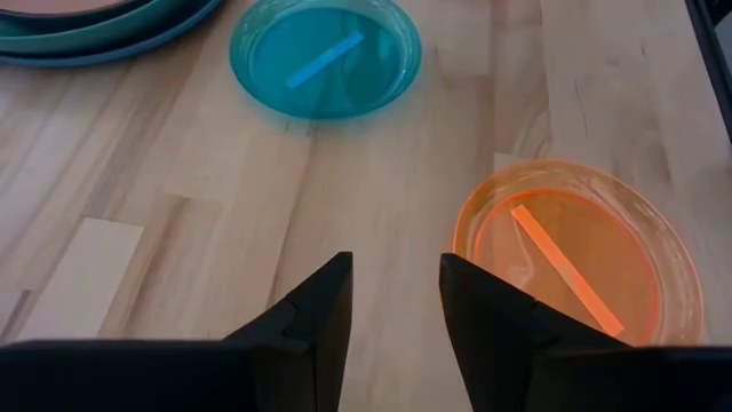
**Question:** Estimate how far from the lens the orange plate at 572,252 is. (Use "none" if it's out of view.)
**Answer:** Approximately 248 mm.

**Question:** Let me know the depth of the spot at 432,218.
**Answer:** Estimated at 254 mm.

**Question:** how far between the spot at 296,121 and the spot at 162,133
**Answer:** approx 98 mm

